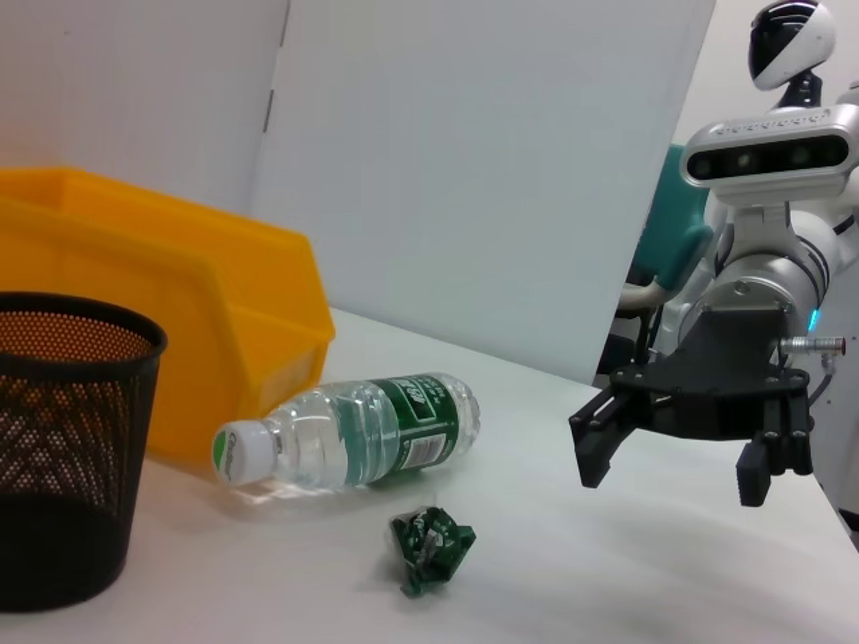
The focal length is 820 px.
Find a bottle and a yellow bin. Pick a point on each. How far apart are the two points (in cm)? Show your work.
Bottle: pixel (344, 435), depth ≈ 44.7 cm
Yellow bin: pixel (243, 274), depth ≈ 55.3 cm
Offset across the image ≈ 12.3 cm
Depth offset = 55.3 − 44.7 = 10.6 cm
Straight-line distance = √(offset across the image² + depth offset²) = √(12.3² + 10.6²) = 16.2 cm
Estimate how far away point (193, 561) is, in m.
0.377
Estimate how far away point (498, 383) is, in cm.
75.1
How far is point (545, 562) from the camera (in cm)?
45.2
